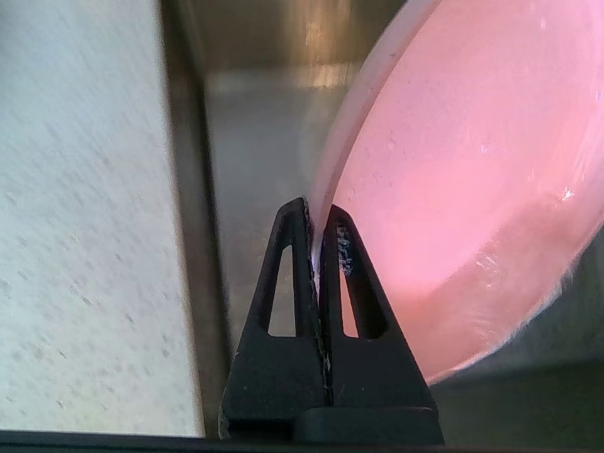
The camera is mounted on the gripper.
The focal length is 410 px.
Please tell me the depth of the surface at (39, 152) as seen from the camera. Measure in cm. 24.0 cm
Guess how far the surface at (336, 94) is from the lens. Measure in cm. 47.6 cm
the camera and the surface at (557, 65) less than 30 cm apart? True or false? true
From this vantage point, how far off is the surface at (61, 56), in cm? 25.1 cm
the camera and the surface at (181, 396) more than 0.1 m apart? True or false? true
